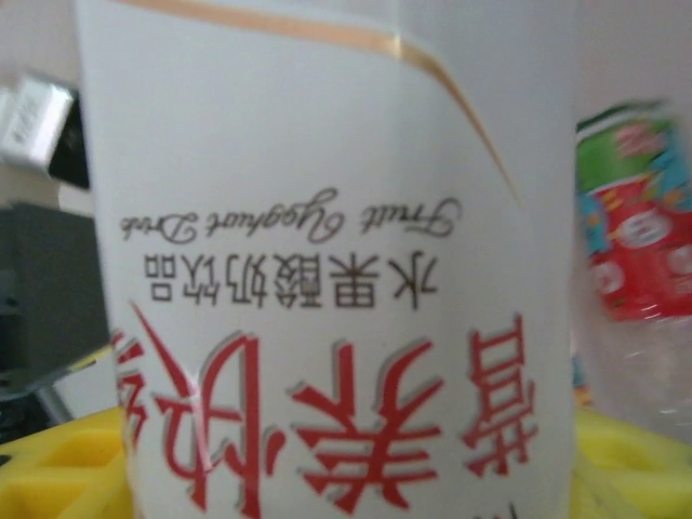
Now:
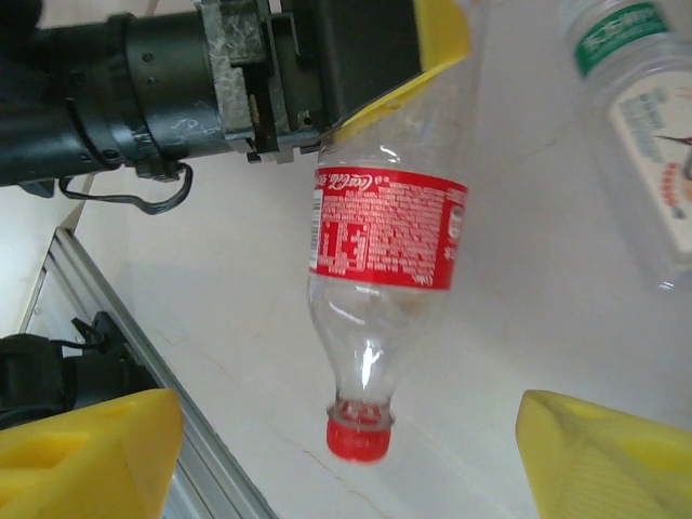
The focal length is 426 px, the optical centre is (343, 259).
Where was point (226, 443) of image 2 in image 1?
out of view
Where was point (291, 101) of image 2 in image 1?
moved
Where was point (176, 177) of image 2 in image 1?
moved
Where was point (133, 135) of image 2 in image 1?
moved
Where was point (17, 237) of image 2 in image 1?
out of view
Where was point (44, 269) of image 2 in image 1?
out of view
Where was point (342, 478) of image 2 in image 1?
out of view
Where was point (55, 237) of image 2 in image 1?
out of view
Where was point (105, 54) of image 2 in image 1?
moved
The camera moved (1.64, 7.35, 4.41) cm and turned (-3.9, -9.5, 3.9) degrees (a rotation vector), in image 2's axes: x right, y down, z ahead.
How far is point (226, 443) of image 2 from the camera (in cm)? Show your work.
Same point in image 1: out of view, so can't triangulate
Depth ~ 39.1 cm
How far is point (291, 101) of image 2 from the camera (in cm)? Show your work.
Same point in image 1: it moved, so can't triangulate
Depth ~ 14.8 cm
